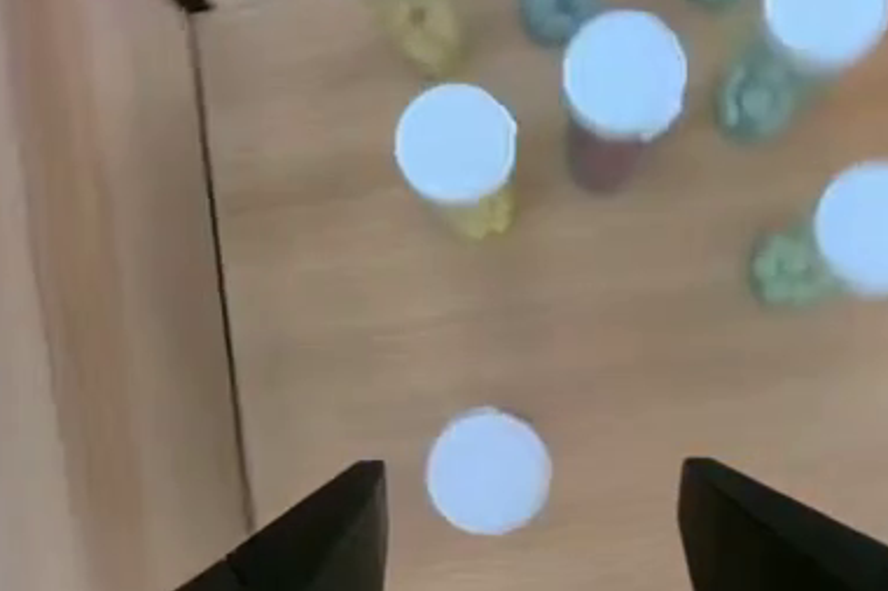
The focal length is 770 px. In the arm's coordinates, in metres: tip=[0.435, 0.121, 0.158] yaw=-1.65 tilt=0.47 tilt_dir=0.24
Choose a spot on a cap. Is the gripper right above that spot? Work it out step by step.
Cap: pixel (491, 459)
Where the gripper would land: (576, 466)
Offset right in the image ≈ -0.015 m
Offset up in the image ≈ 0.004 m
Image right, in the arm's axes = (cos(yaw), sin(yaw)) = (cos(-1.65), sin(-1.65)) = (-0.079, -0.997)
Image up, in the arm's axes = (-sin(yaw), cos(yaw)) = (0.997, -0.079)
Move = offset right × image right + offset up × image up = -0.015 × (-0.079, -0.997) + 0.004 × (0.997, -0.079) = (0.005, 0.015) m
Goal = tip + move = (0.435, 0.121) + (0.005, 0.015) = (0.440, 0.136) m
Length of the move = √(0.005² + 0.015²) = 0.016 m
Lined up (within 0.02 m)? 0.016 < 0.02, so yes
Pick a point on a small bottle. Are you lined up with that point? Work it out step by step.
Small bottle: pixel (627, 57)
Where the gripper would land: (576, 466)
Offset right in the image ≈ 0.015 m
Offset up in the image ≈ 0.089 m
Image right, in the arm's axes = (cos(yaw), sin(yaw)) = (cos(-1.65), sin(-1.65)) = (-0.079, -0.997)
Image up, in the arm's axes = (-sin(yaw), cos(yaw)) = (0.997, -0.079)
Move = offset right × image right + offset up × image up = 0.015 × (-0.079, -0.997) + 0.089 × (0.997, -0.079) = (0.088, -0.022) m
Goal = tip + move = (0.435, 0.121) + (0.088, -0.022) = (0.523, 0.099) m
Length of the move = √(0.088² + (-0.022)²) = 0.091 m
Lined up (within 0.02 m)? 0.091 ≥ 0.02, so no
